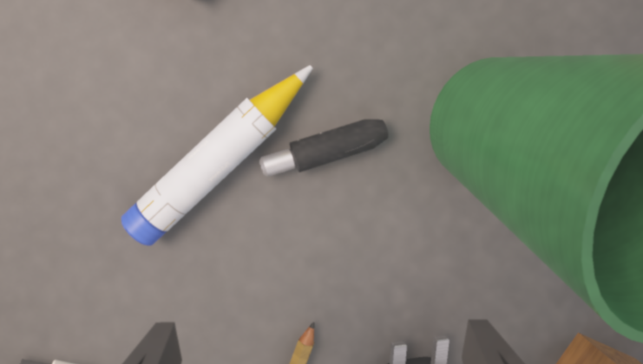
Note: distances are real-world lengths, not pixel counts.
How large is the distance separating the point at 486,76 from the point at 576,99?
59 millimetres

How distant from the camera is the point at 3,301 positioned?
21.2cm

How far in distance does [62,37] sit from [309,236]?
125mm

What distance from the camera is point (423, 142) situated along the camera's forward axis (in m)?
0.23

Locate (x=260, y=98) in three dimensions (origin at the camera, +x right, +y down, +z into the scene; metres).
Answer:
(-0.023, -0.032, 0.200)

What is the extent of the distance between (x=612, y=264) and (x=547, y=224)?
0.05 meters

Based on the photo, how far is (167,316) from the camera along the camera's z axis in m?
0.23

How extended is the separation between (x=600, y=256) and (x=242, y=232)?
0.14 metres

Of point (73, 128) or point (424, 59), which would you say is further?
point (424, 59)

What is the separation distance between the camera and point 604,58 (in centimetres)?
15.9

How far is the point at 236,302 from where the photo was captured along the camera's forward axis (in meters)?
0.24

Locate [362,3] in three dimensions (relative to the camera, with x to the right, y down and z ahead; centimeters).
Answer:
(1.6, -7.1, 21.0)

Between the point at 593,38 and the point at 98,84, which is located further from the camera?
the point at 593,38

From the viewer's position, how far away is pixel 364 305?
25.5cm

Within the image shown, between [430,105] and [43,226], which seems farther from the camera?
[430,105]

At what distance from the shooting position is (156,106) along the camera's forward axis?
0.20 m

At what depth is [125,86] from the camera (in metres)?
0.20

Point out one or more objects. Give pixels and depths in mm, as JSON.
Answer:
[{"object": "cup", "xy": [563, 165], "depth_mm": 138}, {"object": "plug", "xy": [326, 147], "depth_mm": 212}, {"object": "marker", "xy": [210, 161], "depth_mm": 198}]
